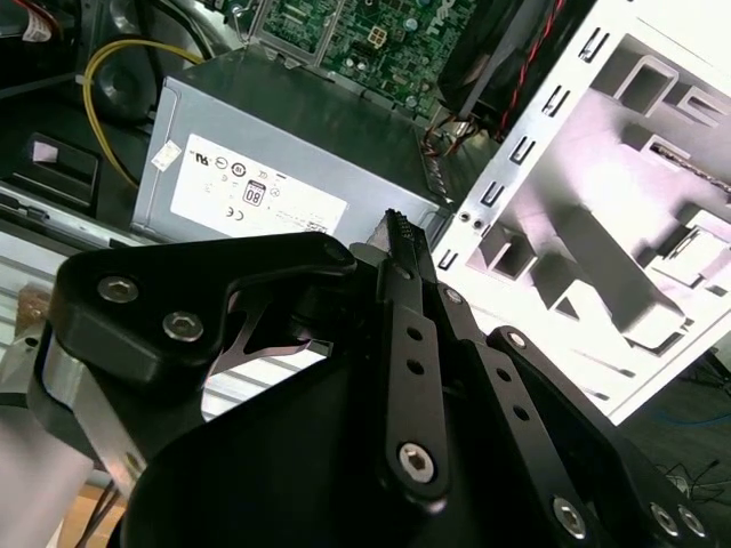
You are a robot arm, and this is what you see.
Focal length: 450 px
Operator: Distance of the spot at pixel (74,271) from the lens, in inches?
Robot: 3.0
Operator: Distance of the spot at pixel (153,380) from the lens, in inches?
Robot: 2.8
Operator: Distance of the spot at pixel (616,332) from the lens, in inches?
Robot: 17.8
Operator: Distance of the spot at pixel (475,33) from the lens, in inches?
Robot: 9.6
